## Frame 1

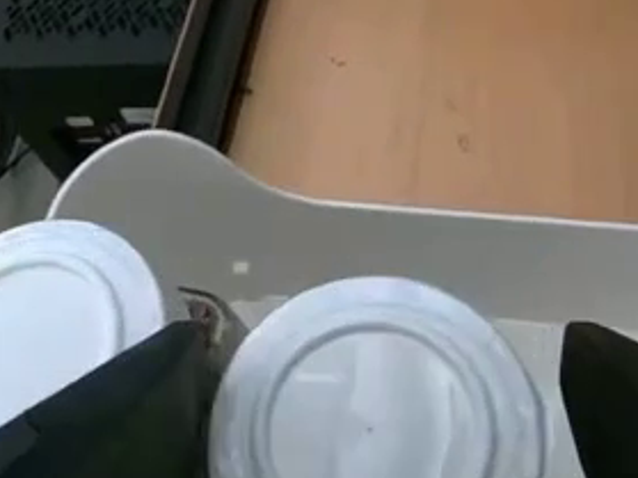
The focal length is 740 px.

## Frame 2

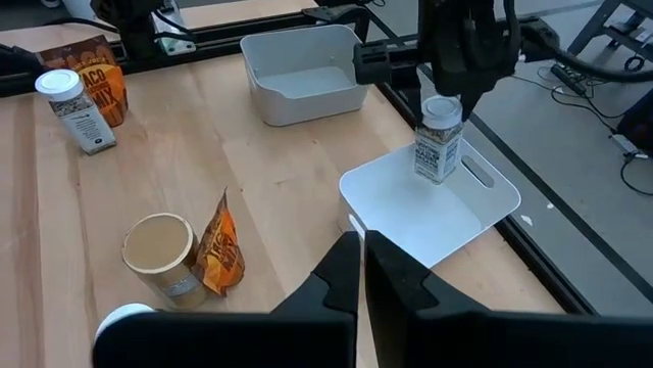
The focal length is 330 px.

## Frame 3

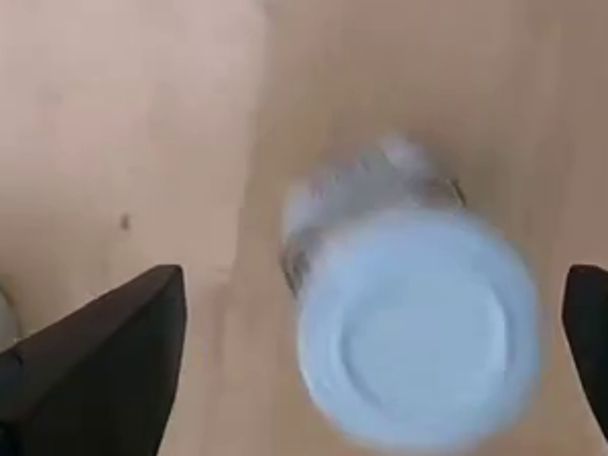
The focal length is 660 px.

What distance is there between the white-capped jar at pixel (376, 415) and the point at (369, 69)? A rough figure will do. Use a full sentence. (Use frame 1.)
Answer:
The white-capped jar at pixel (376, 415) and the point at (369, 69) sit about 189 millimeters from each other.
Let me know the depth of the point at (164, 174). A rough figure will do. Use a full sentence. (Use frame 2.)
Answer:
Relative to the camera, the point at (164, 174) sits at a depth of 455 millimeters.
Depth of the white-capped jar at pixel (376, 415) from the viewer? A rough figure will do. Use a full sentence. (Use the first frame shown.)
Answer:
The white-capped jar at pixel (376, 415) is at a depth of 88 millimeters.
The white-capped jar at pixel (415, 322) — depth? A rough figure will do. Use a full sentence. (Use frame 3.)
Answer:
The distance from the camera to the white-capped jar at pixel (415, 322) is 115 millimeters.
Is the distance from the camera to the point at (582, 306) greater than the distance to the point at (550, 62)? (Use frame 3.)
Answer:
Nope
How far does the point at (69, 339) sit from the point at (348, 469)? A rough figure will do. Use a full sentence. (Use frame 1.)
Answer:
From the point at (348, 469) to the point at (69, 339) it is 45 millimeters.
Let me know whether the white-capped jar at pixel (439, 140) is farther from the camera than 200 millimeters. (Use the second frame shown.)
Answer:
Yep
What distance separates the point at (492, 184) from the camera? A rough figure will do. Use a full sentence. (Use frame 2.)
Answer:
The estimated depth of the point at (492, 184) from the camera is 427 millimeters.
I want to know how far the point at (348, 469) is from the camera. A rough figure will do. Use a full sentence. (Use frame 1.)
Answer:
Measured from the camera, the point at (348, 469) is 86 millimeters away.
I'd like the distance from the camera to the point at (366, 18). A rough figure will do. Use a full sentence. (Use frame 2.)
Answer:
Seen from the camera, the point at (366, 18) lies at a depth of 711 millimeters.
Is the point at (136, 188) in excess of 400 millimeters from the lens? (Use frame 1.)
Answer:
Nope
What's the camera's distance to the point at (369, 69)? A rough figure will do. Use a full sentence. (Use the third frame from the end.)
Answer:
From the look of it, the point at (369, 69) is 259 millimeters from the camera.
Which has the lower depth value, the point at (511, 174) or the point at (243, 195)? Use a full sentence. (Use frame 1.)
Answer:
Of the point at (511, 174) and the point at (243, 195), the lower depth value goes to the point at (243, 195).
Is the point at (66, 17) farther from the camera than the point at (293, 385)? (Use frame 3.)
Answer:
Nope
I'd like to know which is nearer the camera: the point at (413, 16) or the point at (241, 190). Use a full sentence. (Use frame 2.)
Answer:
For the point at (413, 16) versus the point at (241, 190), closer to the camera is the point at (241, 190).
